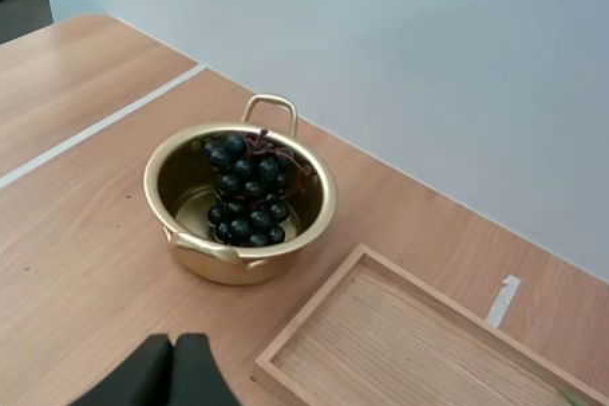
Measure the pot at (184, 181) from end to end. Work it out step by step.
Real span ~ 15.7 cm
Endpoints: (208, 125), (280, 273)
Span in the image = sqrt((280 - 208)**2 + (273 - 125)**2) = 165 px
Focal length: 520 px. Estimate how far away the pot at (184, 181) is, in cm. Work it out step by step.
Depth = focal length * real span / span in the image = 520 * 15.7 / 165 = 49.5 cm
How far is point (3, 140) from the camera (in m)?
0.561
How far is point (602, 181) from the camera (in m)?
0.455
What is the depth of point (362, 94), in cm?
56.8
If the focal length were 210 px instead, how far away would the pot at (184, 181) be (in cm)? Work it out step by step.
Depth = focal length * real span / span in the image = 210 * 15.7 / 165 = 20.0 cm
